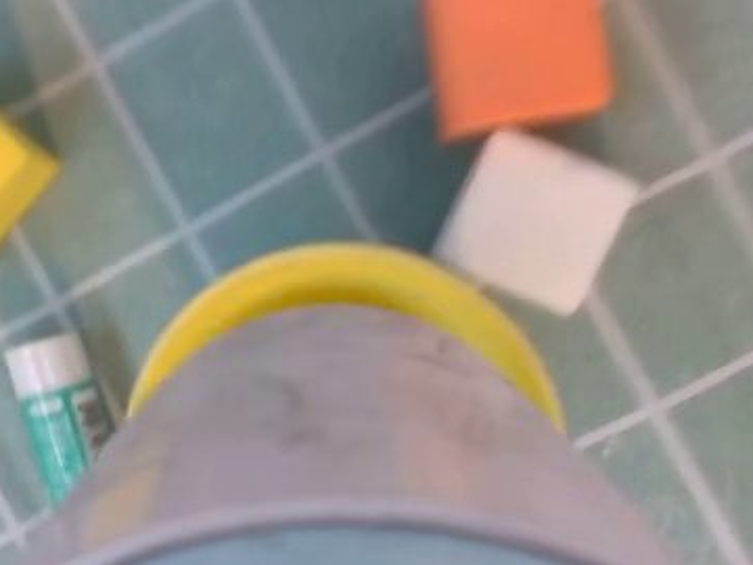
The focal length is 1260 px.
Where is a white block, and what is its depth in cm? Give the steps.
Pixel: (538, 216)
Edges: (467, 185), (605, 254)
Apparent span = √((605 - 467)² + (254 - 185)²) = 154 px
True span ≈ 3.4 cm
Distance = focal length · true span / apparent span = 1260 · 3.4 / 154 = 27.8 cm
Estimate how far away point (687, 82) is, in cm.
30.4
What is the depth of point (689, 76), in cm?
30.3
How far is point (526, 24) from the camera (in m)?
0.273
